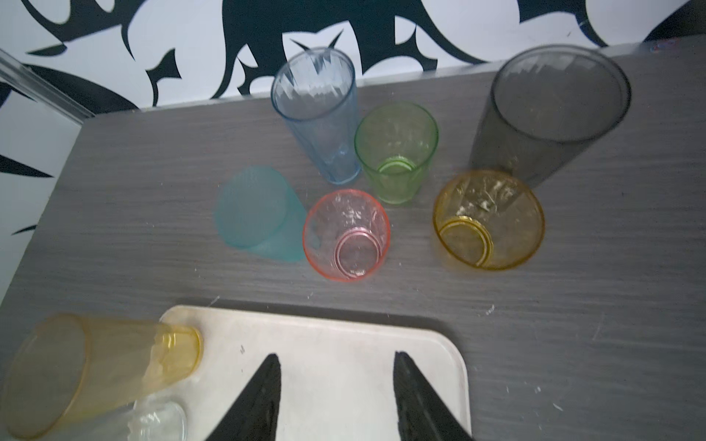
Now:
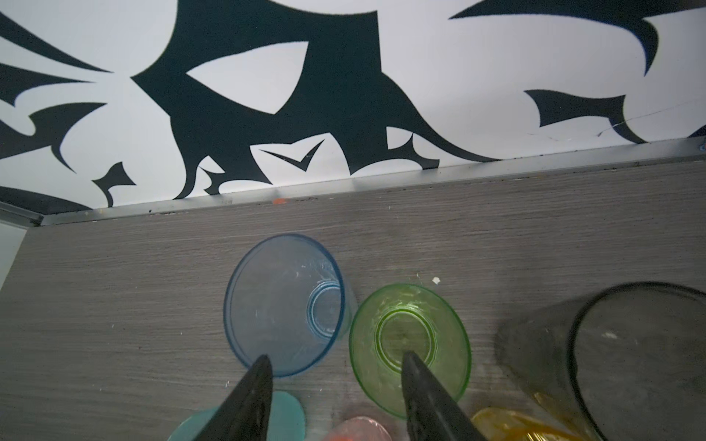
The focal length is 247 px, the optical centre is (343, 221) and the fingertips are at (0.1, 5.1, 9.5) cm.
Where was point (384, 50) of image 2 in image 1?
out of view
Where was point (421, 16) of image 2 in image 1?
out of view
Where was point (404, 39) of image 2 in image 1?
out of view
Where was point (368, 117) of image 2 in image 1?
[381, 3]
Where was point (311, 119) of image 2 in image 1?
[335, 3]
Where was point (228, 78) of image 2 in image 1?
out of view
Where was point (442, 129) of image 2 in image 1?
[440, 21]
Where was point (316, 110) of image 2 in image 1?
out of view
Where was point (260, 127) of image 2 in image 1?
[293, 11]
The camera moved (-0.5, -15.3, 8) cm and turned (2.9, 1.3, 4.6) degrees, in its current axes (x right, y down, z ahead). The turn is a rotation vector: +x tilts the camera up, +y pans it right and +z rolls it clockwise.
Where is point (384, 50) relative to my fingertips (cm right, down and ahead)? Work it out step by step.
Same point in image 1: out of view, so can't triangulate
Estimated depth: about 20.4 cm
Right of the camera: about 3.4 cm
Down from the camera: about -13.2 cm
Offset = (right, down, depth) - fingertips = (3.4, -13.2, 20.4) - (0.1, 5.1, 9.5) = (3.3, -18.3, 10.9) cm
Is that point where the fingertips would close? no
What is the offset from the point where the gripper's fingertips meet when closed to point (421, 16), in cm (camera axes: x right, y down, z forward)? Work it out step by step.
Same point in image 1: out of view, so can't triangulate
Estimated depth: about 18.2 cm
Right of the camera: about 5.8 cm
Down from the camera: about -14.1 cm
Offset = (right, down, depth) - fingertips = (5.8, -14.1, 18.2) - (0.1, 5.1, 9.5) = (5.7, -19.2, 8.7) cm
Is that point where the fingertips would close? no
